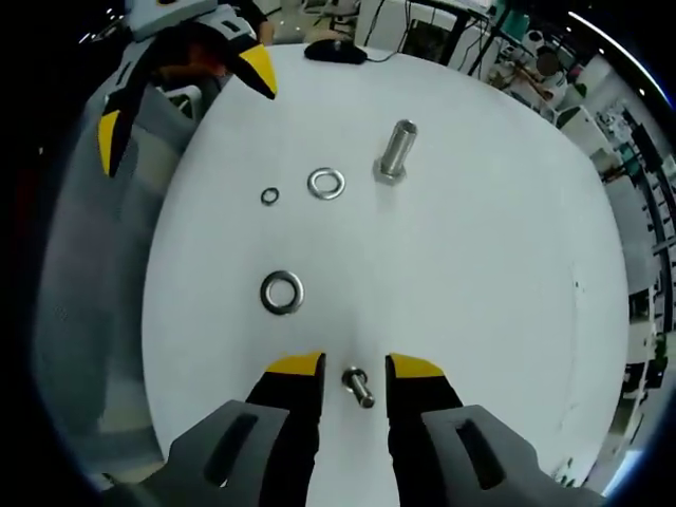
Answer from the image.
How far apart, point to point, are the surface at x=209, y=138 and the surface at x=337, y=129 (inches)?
6.3 inches
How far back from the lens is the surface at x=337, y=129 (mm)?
227 millimeters
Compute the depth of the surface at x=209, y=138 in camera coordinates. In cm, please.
21.0 centimeters
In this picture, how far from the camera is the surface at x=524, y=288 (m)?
0.201 meters
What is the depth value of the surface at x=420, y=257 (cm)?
19.5 centimeters
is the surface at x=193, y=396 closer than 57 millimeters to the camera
no
